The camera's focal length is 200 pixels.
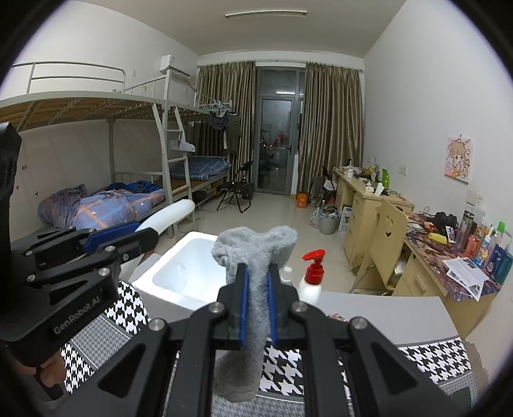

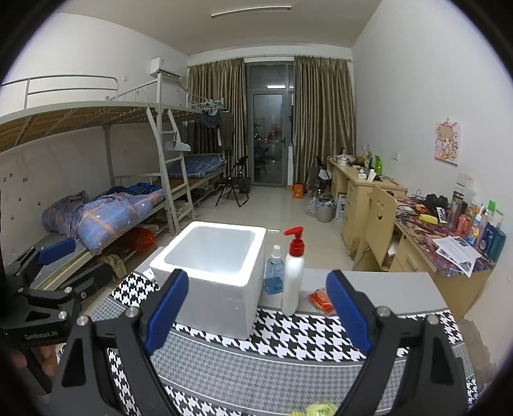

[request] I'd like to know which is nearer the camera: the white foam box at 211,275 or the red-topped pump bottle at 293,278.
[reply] white foam box
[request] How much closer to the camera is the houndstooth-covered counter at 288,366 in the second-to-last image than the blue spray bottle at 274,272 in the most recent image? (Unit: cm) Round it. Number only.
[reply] 15
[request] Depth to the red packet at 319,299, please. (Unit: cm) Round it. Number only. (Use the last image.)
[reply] 39
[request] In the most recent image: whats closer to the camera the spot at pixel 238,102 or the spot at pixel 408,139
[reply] spot at pixel 408,139
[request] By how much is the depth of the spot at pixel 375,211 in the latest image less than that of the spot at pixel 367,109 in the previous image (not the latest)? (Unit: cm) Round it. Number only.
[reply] 160
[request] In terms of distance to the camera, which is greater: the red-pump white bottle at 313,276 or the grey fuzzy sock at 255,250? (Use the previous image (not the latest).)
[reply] red-pump white bottle
